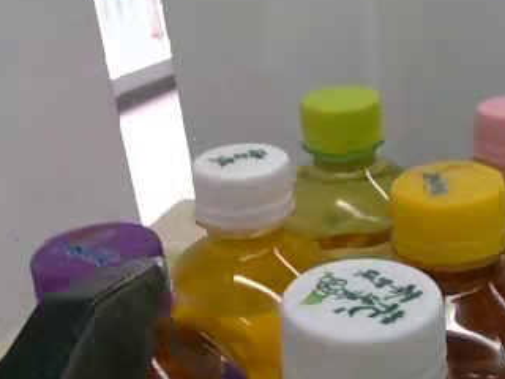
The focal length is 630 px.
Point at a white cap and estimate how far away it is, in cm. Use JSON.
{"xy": [365, 346], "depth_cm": 9.5}
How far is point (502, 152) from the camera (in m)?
0.20
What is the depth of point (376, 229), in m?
0.22
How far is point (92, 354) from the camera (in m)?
0.07
